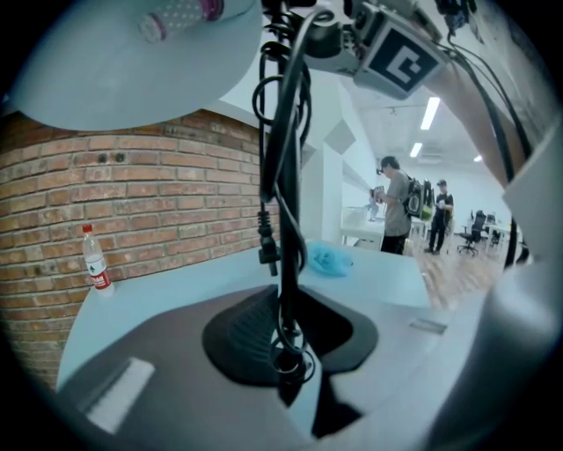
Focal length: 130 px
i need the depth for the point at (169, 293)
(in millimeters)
Approximately 307 millimeters.
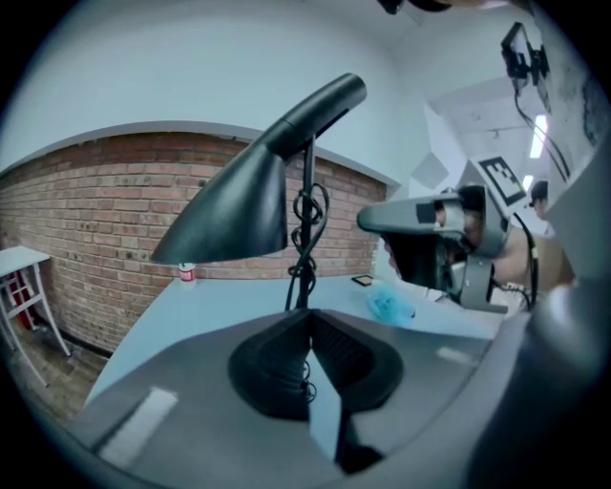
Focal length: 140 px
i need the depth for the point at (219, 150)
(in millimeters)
Approximately 524 millimeters.
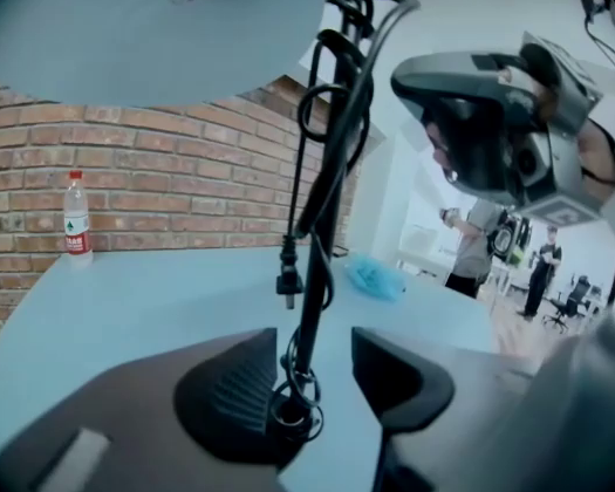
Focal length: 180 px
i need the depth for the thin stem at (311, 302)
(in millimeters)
Approximately 104 millimeters.
